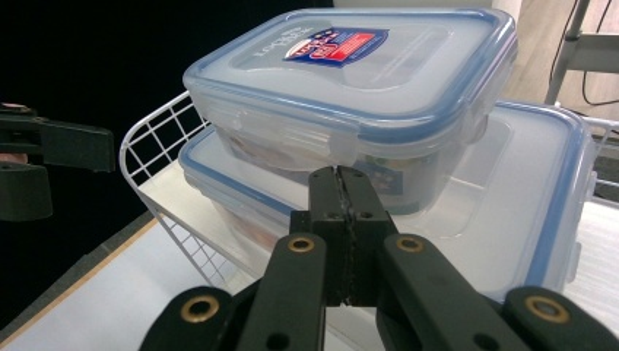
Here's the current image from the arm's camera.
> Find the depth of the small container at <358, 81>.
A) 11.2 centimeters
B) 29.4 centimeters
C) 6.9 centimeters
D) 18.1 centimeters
A)
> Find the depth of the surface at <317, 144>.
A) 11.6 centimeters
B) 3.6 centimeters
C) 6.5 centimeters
A)
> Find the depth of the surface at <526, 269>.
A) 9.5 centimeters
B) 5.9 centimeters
A)
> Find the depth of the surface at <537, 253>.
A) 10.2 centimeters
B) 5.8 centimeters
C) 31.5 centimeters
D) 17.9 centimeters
A)
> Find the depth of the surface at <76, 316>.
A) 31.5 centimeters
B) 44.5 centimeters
B)
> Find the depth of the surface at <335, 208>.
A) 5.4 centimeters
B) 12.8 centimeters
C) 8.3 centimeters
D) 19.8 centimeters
C)
